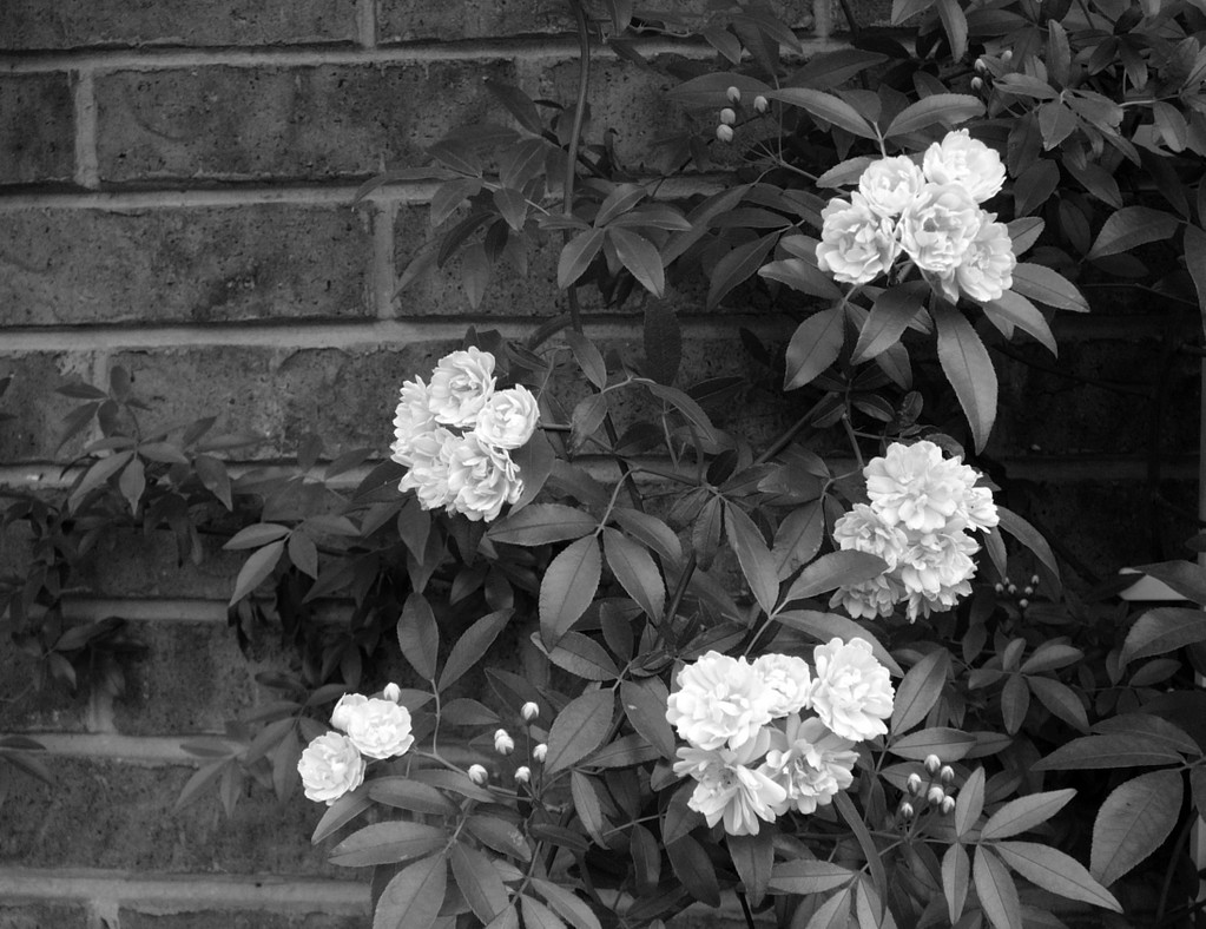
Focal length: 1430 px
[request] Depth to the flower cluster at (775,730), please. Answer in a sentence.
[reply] It's about 45.5 centimeters away.
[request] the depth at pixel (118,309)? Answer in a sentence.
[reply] The depth is 69.7 centimeters.
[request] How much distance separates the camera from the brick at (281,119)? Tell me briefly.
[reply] Looks like 68.3 centimeters.
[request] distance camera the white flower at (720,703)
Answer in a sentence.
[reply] The white flower at (720,703) sits about 43.8 centimeters away.
